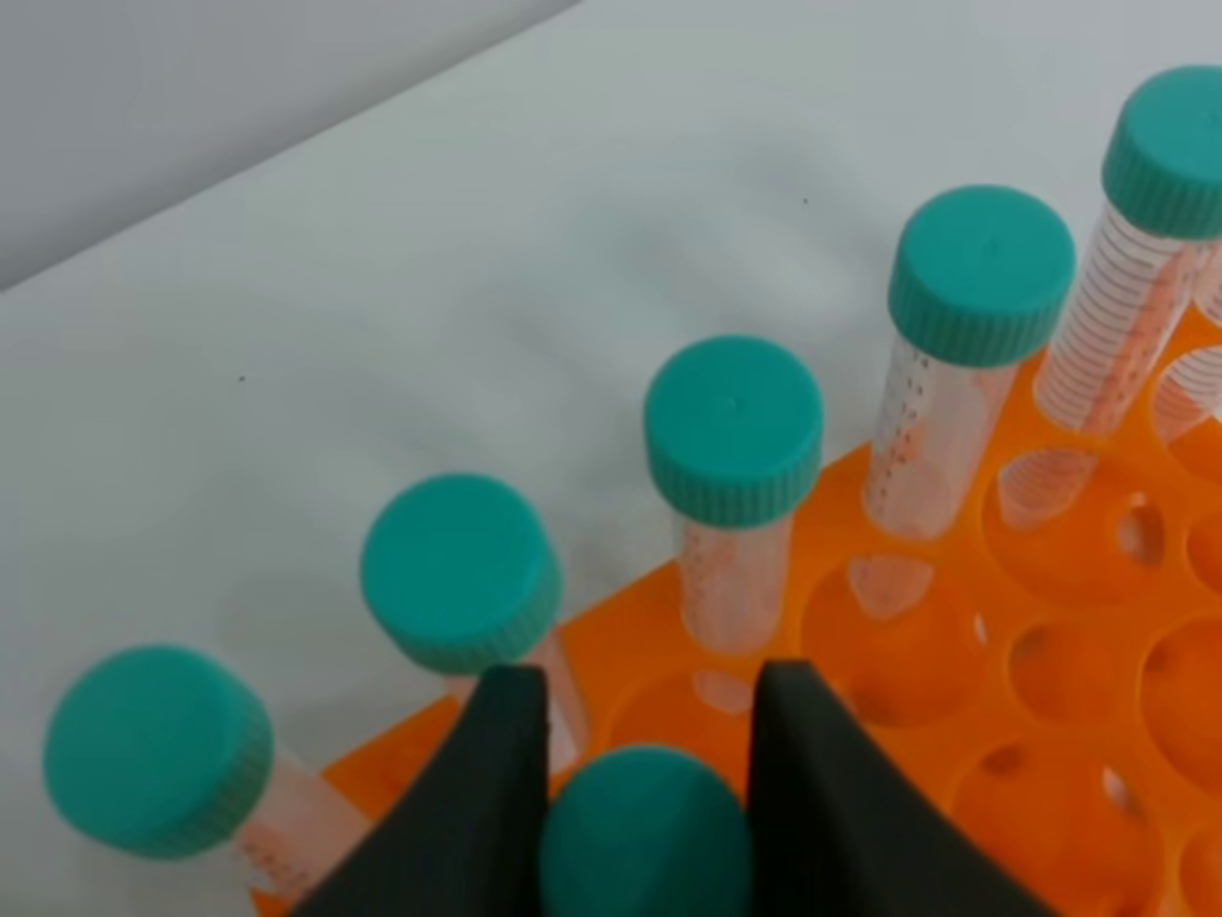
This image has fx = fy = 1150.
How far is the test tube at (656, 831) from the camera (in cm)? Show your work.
Real size: about 1.9 cm
Opposite edges: (545, 831), (747, 831)
Size in pixels = 747 - 545 = 202 px
Distance from the camera = focal length * real size / size in pixels = 1150 * 1.9 / 202 = 10.8 cm
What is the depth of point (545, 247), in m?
0.32
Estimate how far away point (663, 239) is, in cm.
31.5
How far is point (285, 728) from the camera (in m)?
0.26
